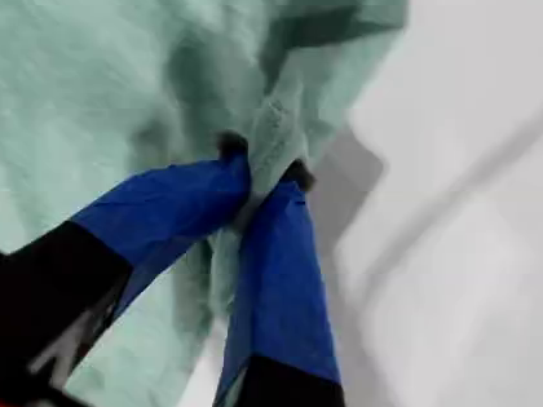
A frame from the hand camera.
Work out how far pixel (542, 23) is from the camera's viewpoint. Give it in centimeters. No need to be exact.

21

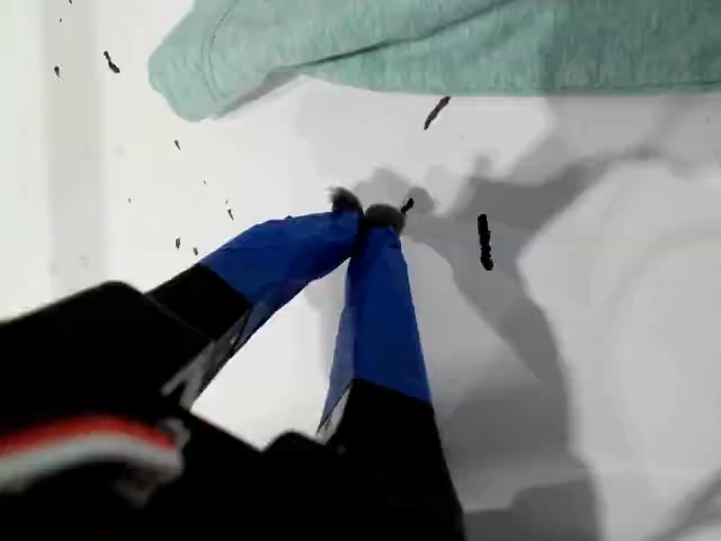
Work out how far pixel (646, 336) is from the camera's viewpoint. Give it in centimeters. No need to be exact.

16

